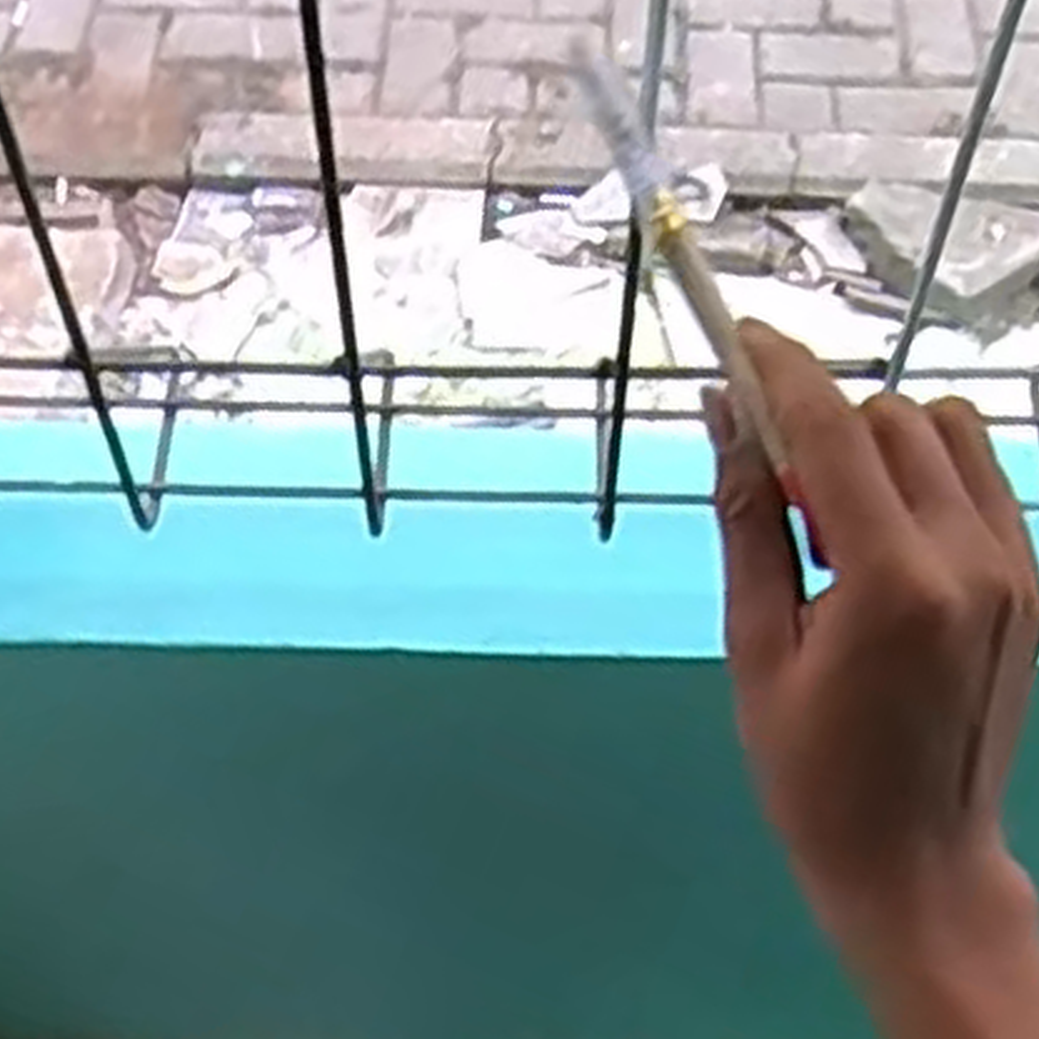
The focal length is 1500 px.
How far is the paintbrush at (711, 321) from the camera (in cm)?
39.2
